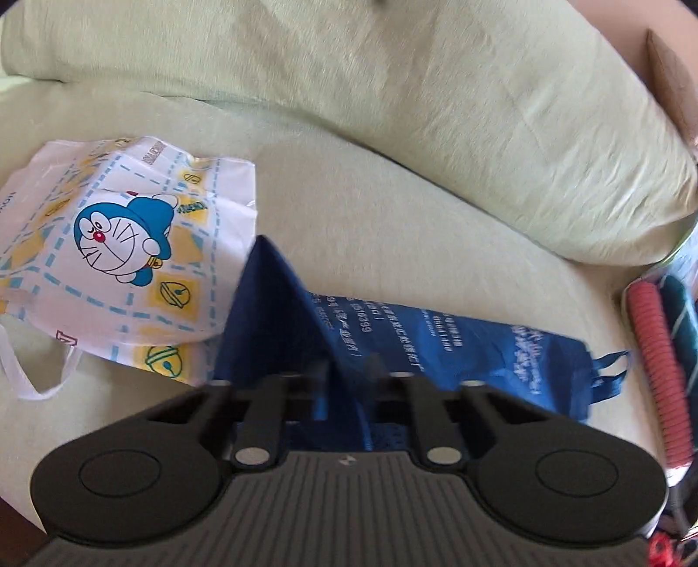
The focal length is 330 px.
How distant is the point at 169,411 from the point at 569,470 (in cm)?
10.0

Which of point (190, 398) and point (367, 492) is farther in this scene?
point (190, 398)

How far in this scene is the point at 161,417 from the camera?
73mm

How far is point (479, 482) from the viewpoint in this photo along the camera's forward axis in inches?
2.01

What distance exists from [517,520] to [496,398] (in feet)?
0.149

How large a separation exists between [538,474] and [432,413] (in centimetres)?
3.4

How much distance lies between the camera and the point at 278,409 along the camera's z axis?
8.0 centimetres

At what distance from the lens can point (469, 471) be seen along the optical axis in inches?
2.22

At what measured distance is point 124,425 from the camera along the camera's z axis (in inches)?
2.44

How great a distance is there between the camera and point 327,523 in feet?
0.146

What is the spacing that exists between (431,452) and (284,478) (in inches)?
1.22

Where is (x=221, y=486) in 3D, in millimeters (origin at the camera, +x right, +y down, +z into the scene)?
(-25, 38, 51)

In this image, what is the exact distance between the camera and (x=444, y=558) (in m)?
0.036

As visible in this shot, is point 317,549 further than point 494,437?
No

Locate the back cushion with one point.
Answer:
[392,87]

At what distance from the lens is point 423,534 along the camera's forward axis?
0.136 ft

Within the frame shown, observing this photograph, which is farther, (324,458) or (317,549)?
(324,458)

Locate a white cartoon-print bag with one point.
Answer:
(130,261)

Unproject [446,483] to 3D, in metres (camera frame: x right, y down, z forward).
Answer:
(0.018, 0.037, 0.052)
